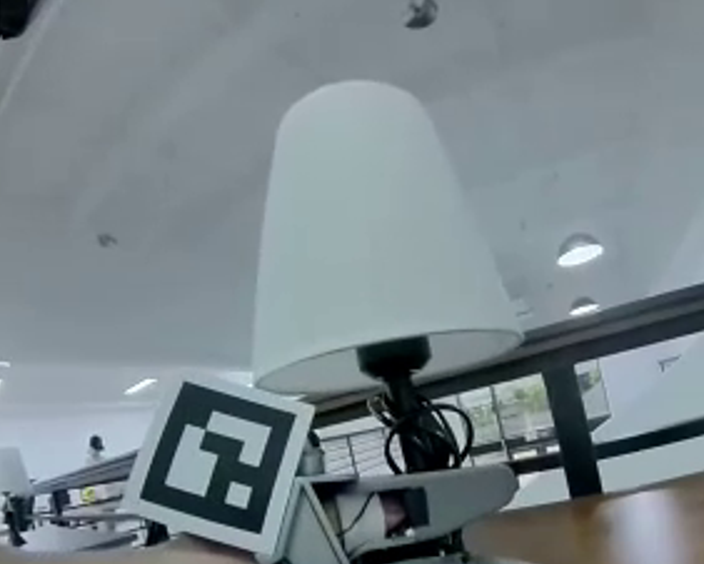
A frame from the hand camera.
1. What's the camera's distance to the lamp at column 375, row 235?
181 mm
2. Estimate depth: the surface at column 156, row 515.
136 mm
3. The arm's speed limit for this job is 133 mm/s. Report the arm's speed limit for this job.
The arm's speed limit is 133 mm/s.
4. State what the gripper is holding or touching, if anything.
It can't be clearly told from this view whether the gripper is holding or touching anything.
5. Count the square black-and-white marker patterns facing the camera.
One
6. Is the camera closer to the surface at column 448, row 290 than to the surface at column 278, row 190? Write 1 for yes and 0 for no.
1
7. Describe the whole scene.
A view tilted upward shows a large pale lampshade on a dark stand with looped black cable, next to a panel with a black-and-white square marker. Behind them is a bright, open indoor space with a pale ceiling, ceiling lights and dark railings. Part of a brown wooden surface is visible at the lower right.
